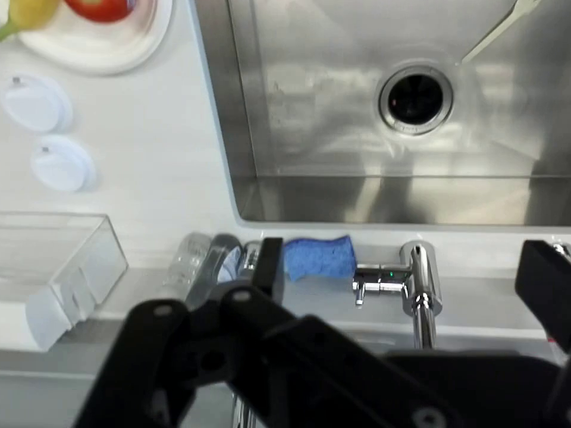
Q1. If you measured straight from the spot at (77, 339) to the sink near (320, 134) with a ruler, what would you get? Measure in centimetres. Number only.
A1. 49.3

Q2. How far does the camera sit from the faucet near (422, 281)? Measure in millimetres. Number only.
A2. 583

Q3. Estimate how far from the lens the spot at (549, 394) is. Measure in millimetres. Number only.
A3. 80

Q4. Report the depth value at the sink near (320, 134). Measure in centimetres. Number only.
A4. 74.8

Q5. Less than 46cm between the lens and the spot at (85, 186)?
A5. No.

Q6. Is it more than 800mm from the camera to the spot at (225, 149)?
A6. No.

